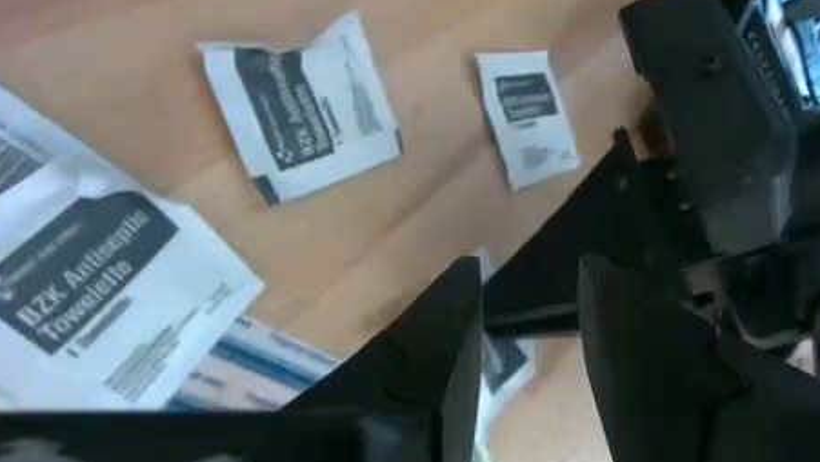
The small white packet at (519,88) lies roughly 16 cm from the fingertips.
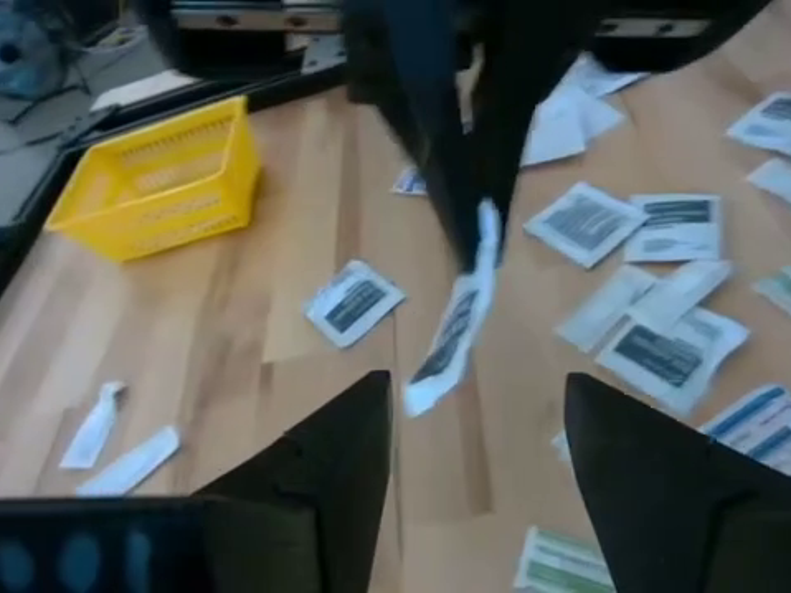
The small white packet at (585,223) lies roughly 24 cm from the fingertips.
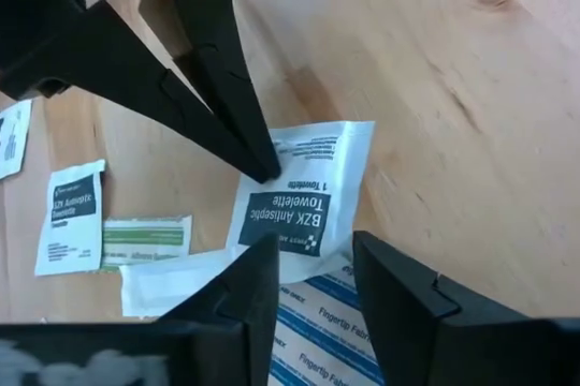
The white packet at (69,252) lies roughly 13 cm from the fingertips.
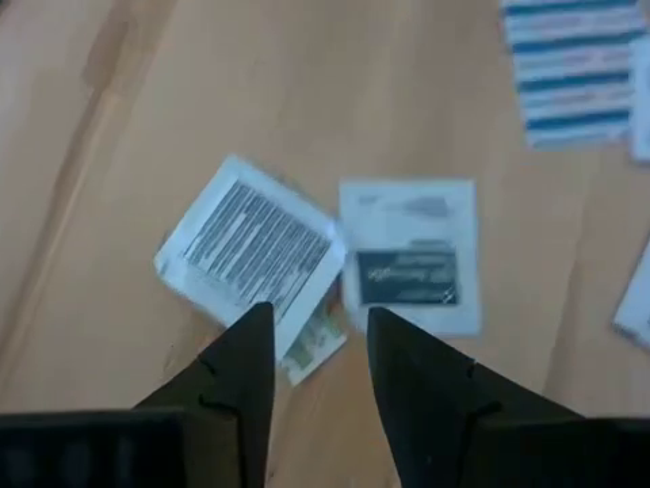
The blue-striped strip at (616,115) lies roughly 15 cm from the fingertips.
